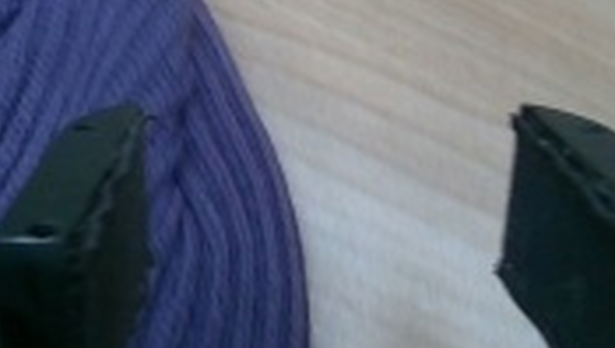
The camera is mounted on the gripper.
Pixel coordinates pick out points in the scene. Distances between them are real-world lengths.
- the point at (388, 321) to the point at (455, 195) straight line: 2.9 centimeters
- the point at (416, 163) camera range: 16.2 centimeters
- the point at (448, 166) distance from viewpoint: 16.2 centimeters
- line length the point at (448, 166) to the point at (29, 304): 10.7 centimeters
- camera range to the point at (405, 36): 17.1 centimeters
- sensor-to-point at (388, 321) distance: 15.2 centimeters
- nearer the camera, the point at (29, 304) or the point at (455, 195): the point at (29, 304)
